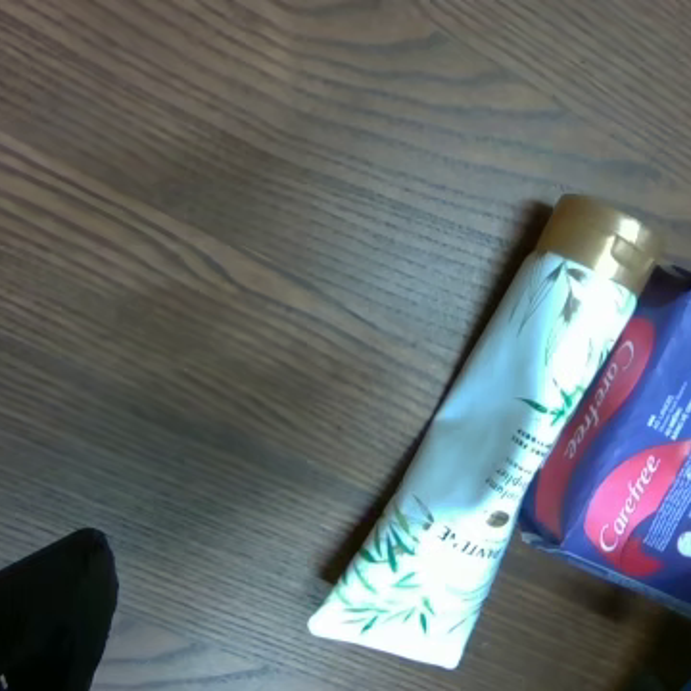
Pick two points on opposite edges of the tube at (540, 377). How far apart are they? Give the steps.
Actual size ≈ 21.0 cm
Edge pixels: (378, 650), (634, 220)
Size in the image = sqrt((634 - 378)^2 + (650 - 220)^2) = 500 px
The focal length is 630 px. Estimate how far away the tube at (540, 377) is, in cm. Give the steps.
Depth = focal length * actual size / size in the image = 630 * 21.0 / 500 = 26.5 cm
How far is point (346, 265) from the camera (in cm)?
26.5
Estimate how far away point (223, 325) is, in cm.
25.8
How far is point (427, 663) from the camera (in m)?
0.29
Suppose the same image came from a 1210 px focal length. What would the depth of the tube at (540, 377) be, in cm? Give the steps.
Depth = focal length * actual size / size in the image = 1210 * 21.0 / 500 = 50.8 cm
